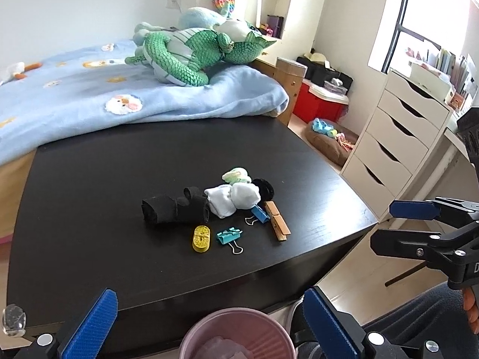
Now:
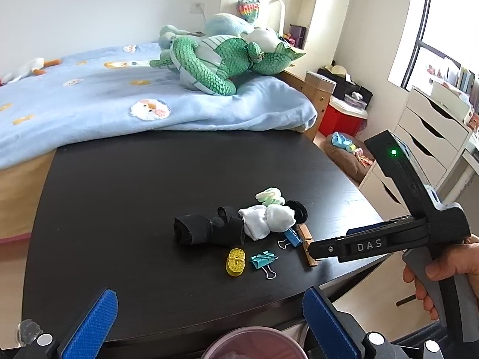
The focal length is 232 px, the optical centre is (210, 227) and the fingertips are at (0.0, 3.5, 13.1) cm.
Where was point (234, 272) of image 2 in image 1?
[199, 248]
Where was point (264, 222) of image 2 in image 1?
[229, 200]
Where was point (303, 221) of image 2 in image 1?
[270, 198]
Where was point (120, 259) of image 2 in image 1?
[94, 243]
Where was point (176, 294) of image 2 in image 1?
[145, 271]
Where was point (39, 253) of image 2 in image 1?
[22, 247]
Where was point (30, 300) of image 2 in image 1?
[13, 287]
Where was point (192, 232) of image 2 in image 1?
[157, 211]
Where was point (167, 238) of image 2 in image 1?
[138, 221]
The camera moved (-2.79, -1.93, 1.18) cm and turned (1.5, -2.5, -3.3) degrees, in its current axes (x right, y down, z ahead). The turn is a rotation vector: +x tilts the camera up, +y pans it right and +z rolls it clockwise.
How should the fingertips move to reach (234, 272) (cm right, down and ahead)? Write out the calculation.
Same point in image 1: (199, 248)
Lens distortion: small
Without the rotation = (199, 248) rotated by (-1.5, 2.5, 3.3) degrees = (208, 254)
Disparity in x = 208 − 234 = -26 px
Pixels from centre = 208 − 210 = -2 px
Depth = (focal length × move right − pixels from centre × move ahead) / disparity = (232 × (-2.79) − (-2) × 1.18) / (-26) = (-647.28 − (-2.36)) / (-26) = -644.92 / (-26) = 24.8 cm
Right of the camera = (x − centre x) × depth / focal length = (234 − 210) × 24.8 / 232 = 2.6 cm
Down from the camera = (y − centre y) × depth / focal length = (272 − 227) × 24.8 / 232 = 4.8 cm
From the fingertips = (right, down, depth) − fingertips = (2.6, 4.8, 24.8) − (0.0, 3.5, 13.1) = (2.6, 1.3, 11.7) cm
Between the fingers? no
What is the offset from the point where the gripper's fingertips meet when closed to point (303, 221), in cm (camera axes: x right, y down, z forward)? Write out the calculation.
Same point in image 1: (270, 198)
Lens distortion: too large to triangulate
Estimated depth ≈ 30.3 cm
Right of the camera ≈ 12.9 cm
Down from the camera ≈ -0.8 cm
From the fingertips = (right, down, depth) − fingertips = (12.9, -0.8, 30.3) − (0.0, 3.5, 13.1) = (12.9, -4.3, 17.2) cm
Between the fingers? no
